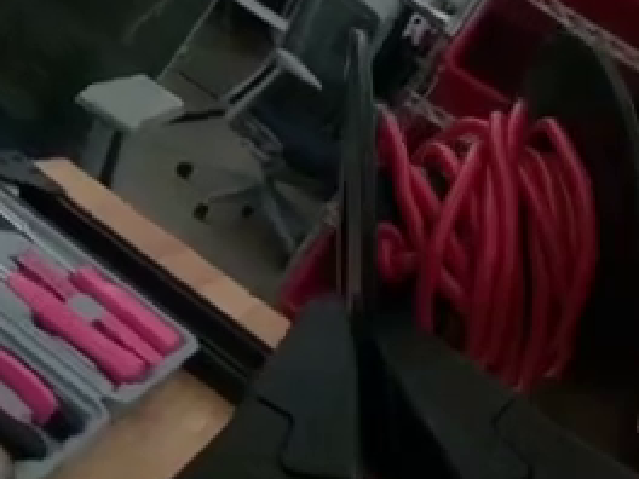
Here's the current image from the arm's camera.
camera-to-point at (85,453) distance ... 432 mm
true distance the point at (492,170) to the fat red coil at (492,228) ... 10 mm
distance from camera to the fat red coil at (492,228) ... 114 mm
